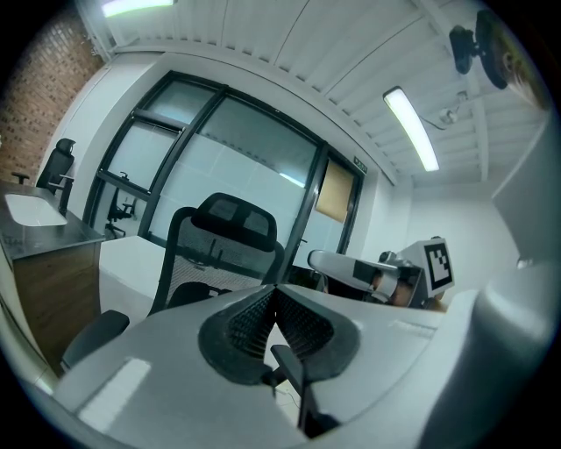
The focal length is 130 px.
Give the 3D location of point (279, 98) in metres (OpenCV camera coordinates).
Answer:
(0.023, -1.472, 1.241)

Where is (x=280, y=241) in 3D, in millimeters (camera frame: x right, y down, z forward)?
(32, 237, 1533)

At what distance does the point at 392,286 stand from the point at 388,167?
2444mm

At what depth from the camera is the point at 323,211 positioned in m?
1.690

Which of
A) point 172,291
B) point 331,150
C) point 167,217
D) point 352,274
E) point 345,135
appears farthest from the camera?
point 331,150

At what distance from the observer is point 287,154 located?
5.160ft

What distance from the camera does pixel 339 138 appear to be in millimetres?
1503

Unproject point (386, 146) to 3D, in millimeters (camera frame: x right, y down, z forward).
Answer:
(1574, -1093, 1431)

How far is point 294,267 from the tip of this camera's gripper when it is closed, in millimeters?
1594

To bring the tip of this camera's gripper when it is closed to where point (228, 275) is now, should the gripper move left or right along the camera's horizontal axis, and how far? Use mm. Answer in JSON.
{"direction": "left", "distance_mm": 215}

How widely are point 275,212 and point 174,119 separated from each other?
1.583 metres

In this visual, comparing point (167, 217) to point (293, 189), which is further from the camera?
point (293, 189)

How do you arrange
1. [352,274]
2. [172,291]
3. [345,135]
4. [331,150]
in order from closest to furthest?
[352,274] < [172,291] < [345,135] < [331,150]

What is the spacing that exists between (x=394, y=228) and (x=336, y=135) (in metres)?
1.615

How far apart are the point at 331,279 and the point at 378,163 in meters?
2.258

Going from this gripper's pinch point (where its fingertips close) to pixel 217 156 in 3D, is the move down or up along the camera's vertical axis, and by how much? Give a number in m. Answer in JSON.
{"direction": "up", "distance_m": 0.755}

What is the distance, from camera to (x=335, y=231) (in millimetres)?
1770

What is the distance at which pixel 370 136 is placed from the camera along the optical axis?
143.5 centimetres

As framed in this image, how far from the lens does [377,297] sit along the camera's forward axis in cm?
11.0

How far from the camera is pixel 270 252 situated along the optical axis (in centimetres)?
57.8

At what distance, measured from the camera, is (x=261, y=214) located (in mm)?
566

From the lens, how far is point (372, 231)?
5.234 feet

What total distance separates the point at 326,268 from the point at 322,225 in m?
1.657

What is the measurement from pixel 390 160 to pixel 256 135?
2054 mm

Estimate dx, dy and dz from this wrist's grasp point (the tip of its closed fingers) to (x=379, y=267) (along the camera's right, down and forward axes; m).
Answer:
(0.100, -0.004, 0.004)

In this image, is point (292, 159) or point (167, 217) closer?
point (167, 217)

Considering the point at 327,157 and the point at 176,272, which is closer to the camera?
the point at 176,272
